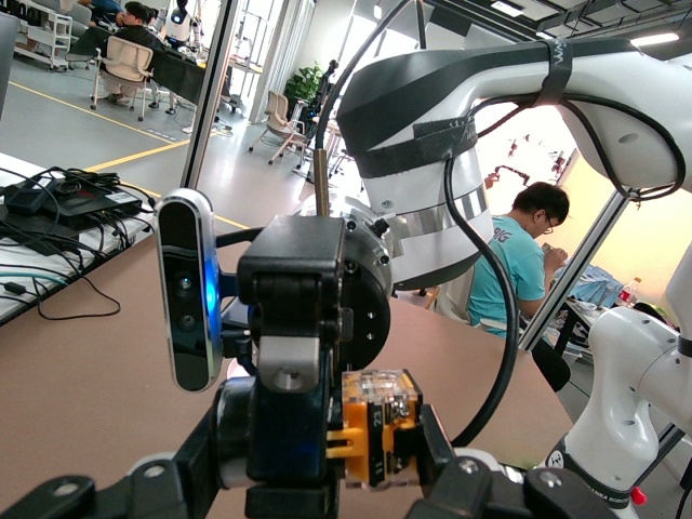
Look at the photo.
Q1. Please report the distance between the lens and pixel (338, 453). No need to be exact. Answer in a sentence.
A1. The z-distance from the camera to pixel (338, 453) is 128 mm.

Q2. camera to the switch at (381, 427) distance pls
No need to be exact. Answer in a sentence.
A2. The range from the camera to the switch at (381, 427) is 130 mm.

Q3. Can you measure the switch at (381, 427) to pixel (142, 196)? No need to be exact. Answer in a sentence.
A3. Between the switch at (381, 427) and pixel (142, 196), the distance is 1534 mm.

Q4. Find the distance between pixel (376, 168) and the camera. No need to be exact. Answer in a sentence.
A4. Measured from the camera, pixel (376, 168) is 351 mm away.

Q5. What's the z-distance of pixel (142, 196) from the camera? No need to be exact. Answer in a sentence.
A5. Relative to the camera, pixel (142, 196) sits at a depth of 1448 mm.

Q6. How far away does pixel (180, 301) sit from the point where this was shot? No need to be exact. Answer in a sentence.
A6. Pixel (180, 301) has a depth from the camera of 195 mm.

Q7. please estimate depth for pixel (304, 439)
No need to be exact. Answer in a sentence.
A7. From where the picture was taken, pixel (304, 439) is about 123 mm away.

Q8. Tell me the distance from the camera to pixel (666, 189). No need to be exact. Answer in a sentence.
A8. From the viewpoint of this photo, pixel (666, 189) is 382 mm away.

